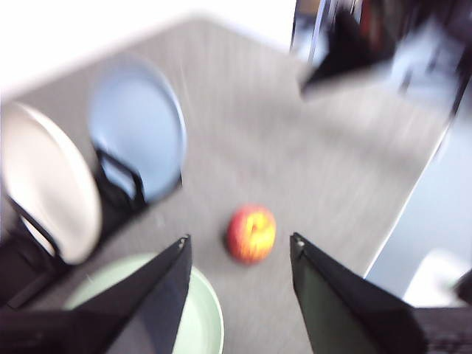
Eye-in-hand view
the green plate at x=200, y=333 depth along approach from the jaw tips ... 21.2 cm
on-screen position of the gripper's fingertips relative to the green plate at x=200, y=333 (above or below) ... Above
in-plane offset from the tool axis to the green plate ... Left 5.1 cm / down 26.0 cm
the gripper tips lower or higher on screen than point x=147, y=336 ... Higher
